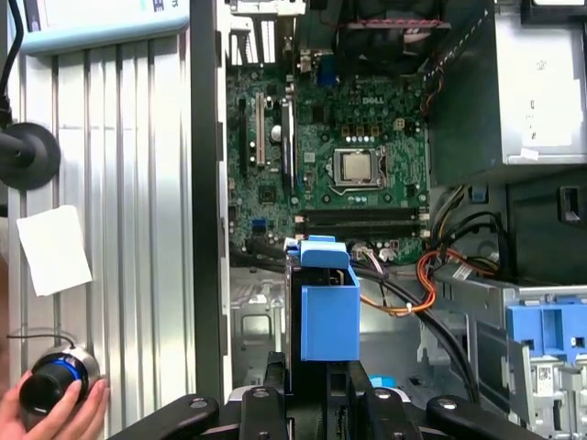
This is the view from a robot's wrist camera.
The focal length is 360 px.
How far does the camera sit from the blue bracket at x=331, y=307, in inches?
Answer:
around 4.8 in
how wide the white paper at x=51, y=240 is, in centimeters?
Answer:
around 7.0 cm
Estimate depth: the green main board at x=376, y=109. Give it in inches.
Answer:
around 17.5 in
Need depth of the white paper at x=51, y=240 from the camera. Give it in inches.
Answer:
around 17.2 in
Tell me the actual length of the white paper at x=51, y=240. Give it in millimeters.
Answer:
around 98 mm
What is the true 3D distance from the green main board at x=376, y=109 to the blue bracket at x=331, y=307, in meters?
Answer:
around 0.377 m
